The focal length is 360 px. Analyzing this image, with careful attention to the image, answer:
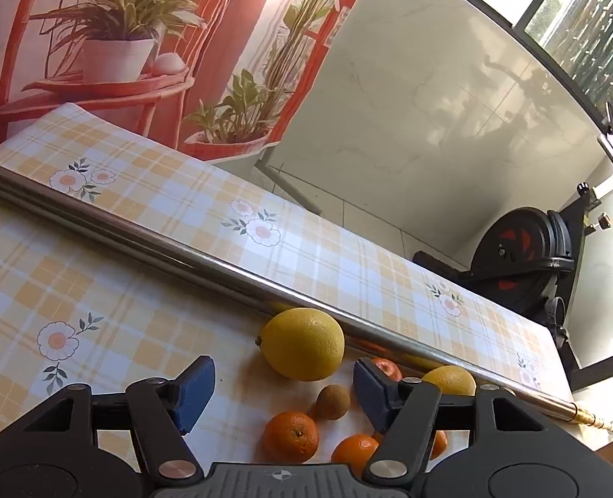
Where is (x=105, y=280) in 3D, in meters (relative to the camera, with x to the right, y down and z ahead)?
(-0.158, 0.023, 0.251)

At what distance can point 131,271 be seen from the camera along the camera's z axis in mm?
269

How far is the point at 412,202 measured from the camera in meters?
1.508

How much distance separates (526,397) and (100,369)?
0.463 meters

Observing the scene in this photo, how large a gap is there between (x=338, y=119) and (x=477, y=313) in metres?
1.002

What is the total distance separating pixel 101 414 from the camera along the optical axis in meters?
0.079

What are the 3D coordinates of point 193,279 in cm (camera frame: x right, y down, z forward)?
(-9.1, 2.4, 27.8)

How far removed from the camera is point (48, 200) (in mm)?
246

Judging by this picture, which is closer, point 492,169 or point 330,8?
point 330,8

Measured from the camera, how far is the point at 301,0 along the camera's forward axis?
2.404 feet

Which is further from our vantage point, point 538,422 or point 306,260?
point 306,260

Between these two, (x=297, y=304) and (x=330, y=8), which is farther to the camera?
(x=330, y=8)

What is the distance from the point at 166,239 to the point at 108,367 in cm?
11.3

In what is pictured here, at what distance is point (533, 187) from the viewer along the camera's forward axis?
1391 millimetres

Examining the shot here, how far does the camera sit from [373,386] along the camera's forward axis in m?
0.110

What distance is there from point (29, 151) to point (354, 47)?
44.00 inches

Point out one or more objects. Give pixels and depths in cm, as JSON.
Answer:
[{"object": "tangerine", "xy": [291, 437], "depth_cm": 20.8}, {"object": "pole", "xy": [145, 238], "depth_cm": 26.8}]

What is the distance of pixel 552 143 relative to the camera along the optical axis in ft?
4.116
